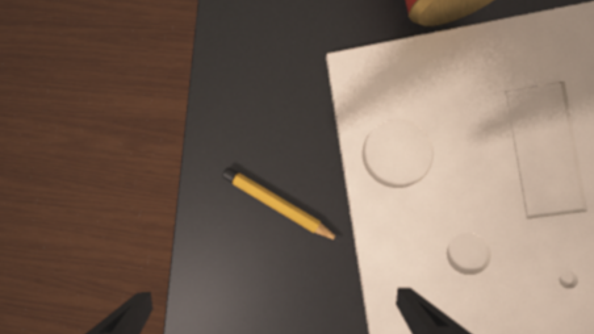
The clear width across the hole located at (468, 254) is 26 millimetres.
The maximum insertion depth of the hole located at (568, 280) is 4 millimetres.
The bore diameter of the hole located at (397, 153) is 44 millimetres.
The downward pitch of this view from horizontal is 86°.
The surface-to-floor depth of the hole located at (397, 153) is 4 millimetres.
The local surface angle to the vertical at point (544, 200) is 90°.
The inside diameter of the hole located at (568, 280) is 10 millimetres.
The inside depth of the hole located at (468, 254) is 4 millimetres.
